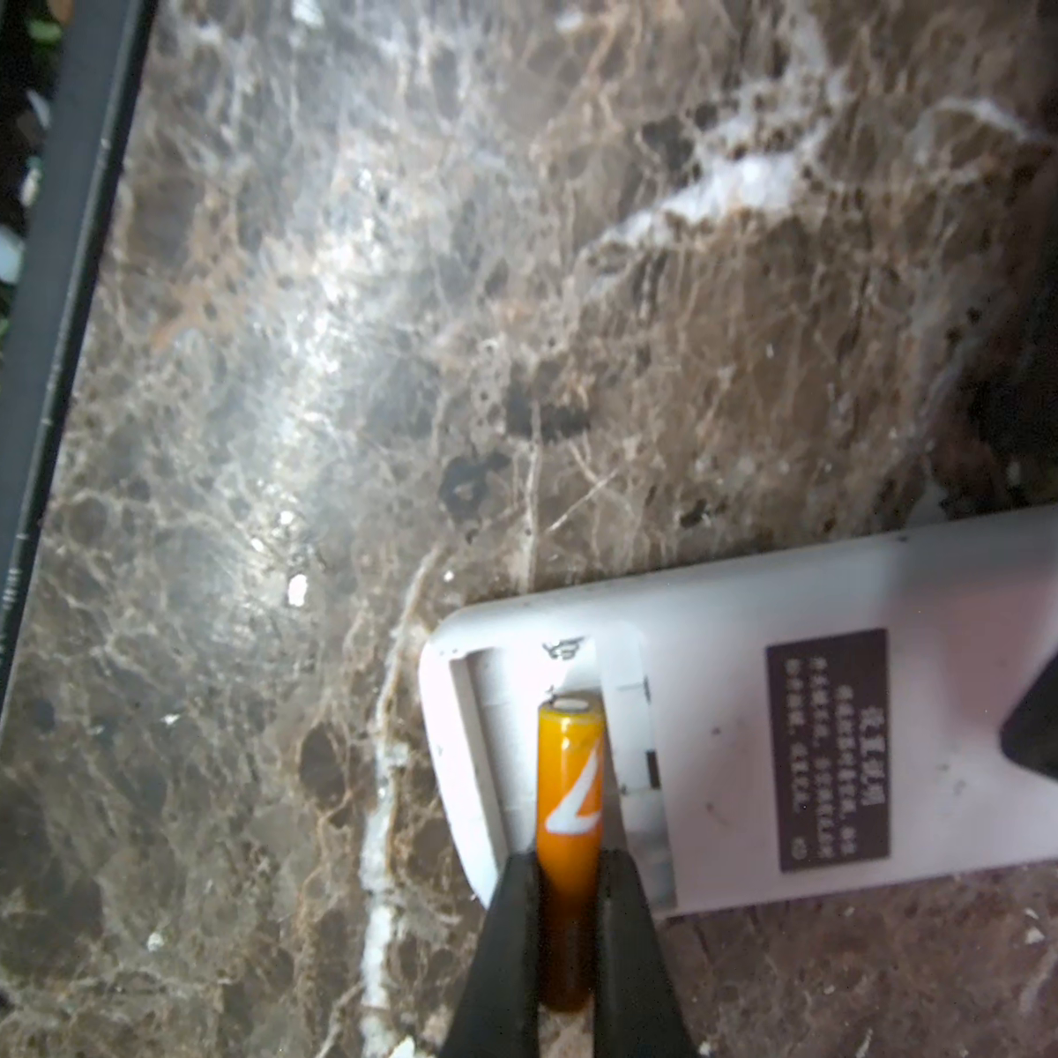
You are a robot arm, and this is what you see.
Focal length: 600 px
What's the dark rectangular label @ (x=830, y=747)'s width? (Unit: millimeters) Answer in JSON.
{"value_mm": 17}
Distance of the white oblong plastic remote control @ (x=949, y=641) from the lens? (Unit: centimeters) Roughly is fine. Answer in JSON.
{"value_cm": 8}
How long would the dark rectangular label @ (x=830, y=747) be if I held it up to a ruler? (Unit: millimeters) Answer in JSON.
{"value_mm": 36}
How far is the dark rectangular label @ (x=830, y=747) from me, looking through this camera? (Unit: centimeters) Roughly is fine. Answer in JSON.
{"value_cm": 9}
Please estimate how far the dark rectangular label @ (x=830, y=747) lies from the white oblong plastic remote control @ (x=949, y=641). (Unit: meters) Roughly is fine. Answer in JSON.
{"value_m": 0.02}
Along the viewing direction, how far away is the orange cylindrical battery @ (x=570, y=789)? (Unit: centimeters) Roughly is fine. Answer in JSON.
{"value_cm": 9}
